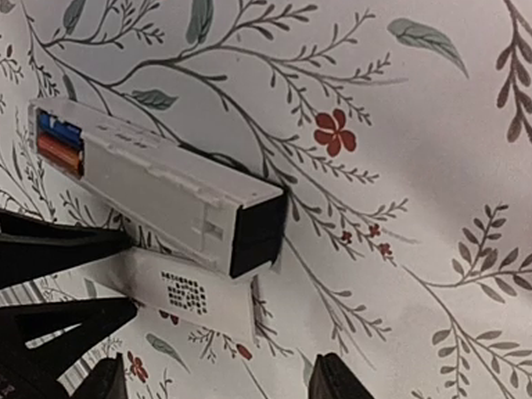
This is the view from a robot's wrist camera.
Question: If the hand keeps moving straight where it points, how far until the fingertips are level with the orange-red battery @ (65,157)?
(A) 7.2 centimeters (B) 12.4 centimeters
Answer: B

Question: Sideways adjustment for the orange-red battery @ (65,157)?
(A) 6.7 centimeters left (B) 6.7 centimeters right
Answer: A

